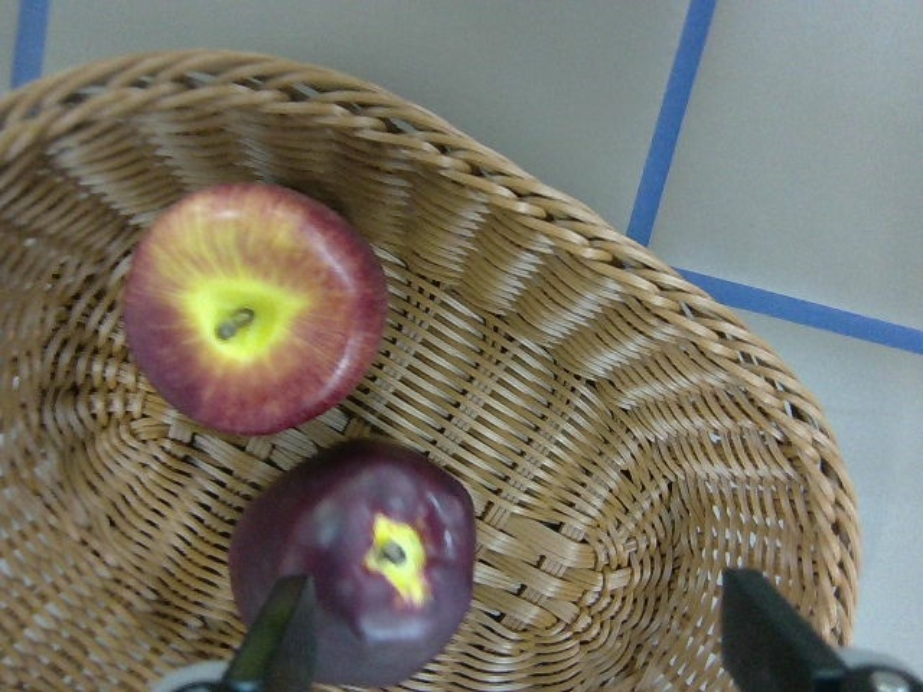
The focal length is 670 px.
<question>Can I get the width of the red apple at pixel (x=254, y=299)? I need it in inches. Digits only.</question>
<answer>2.7</answer>
